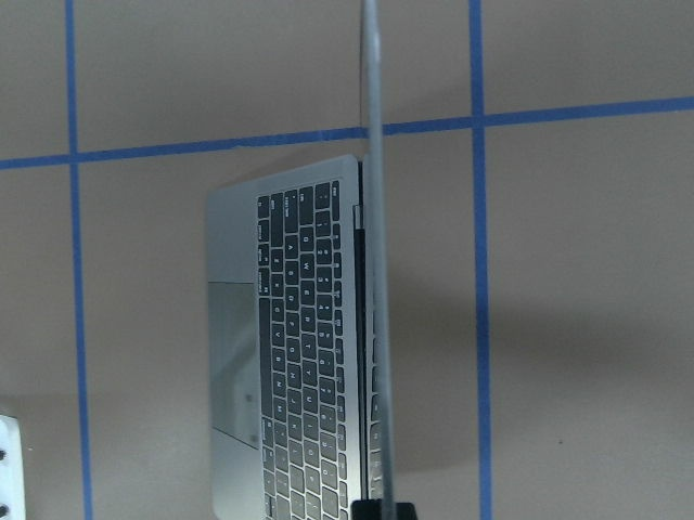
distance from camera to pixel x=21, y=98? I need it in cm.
Its depth is about 51.1 centimetres.

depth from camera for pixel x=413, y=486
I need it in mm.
Approximately 426 millimetres.

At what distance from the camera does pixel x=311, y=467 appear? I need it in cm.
Depth: 38.3 centimetres.

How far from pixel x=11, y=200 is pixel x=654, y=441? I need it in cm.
They're about 62.8 centimetres apart.

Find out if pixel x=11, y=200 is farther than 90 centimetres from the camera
no

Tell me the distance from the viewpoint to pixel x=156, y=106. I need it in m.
Roughly 0.476 metres.

